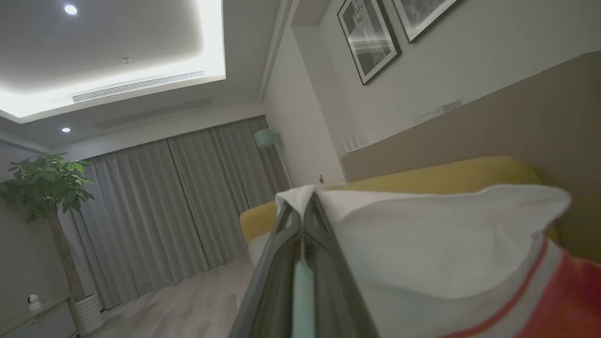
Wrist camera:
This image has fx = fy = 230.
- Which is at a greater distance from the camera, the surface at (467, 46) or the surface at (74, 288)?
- the surface at (74, 288)
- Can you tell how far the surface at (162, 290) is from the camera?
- 3.05 m
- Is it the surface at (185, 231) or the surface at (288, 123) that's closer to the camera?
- the surface at (288, 123)
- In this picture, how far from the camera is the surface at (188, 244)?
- 3.35 m
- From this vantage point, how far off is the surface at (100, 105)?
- 2.61 m
